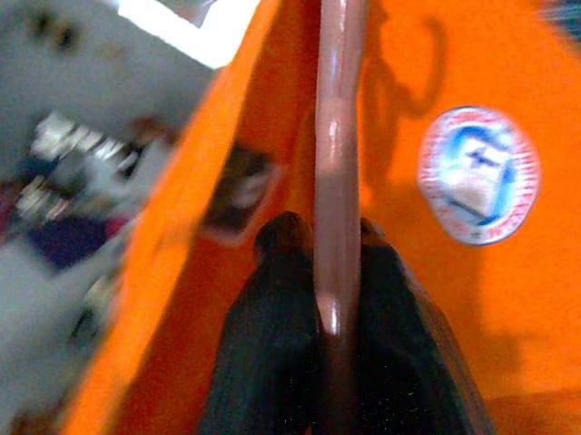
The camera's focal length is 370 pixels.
### Does the surface at x=409, y=282 sit beyond the 6 inches mark from the camera? Write 1 for yes and 0 for no.
0

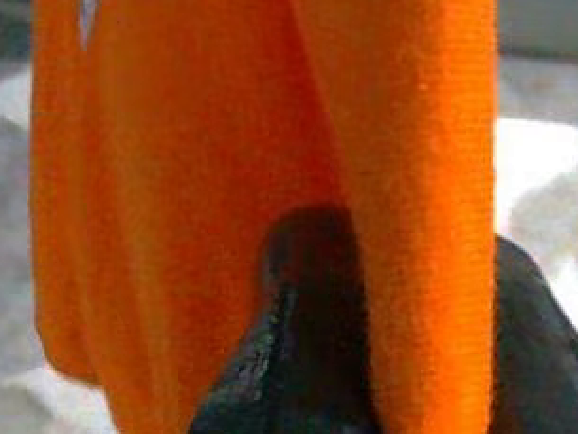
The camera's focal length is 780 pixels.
### Does the surface at x=345, y=29 sit beyond the 1 inch mark from the camera? Write 1 for yes and 0 for no.
1

